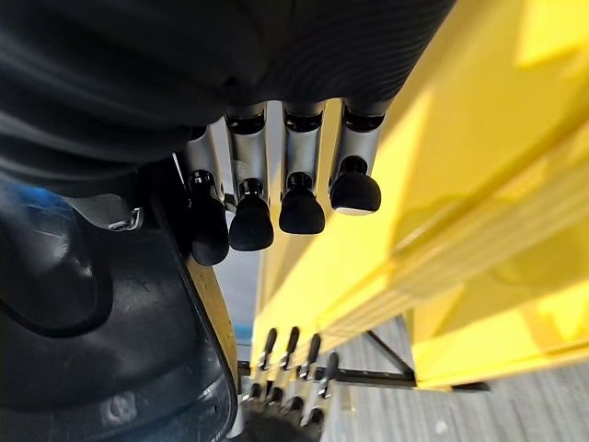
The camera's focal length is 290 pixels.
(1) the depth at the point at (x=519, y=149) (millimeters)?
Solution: 168
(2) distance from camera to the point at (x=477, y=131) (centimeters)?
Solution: 19.5
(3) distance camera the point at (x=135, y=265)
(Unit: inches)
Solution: 6.7
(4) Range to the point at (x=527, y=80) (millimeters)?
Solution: 167
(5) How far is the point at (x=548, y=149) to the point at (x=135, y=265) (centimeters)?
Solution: 23.9
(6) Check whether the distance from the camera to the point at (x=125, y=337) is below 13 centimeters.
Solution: no
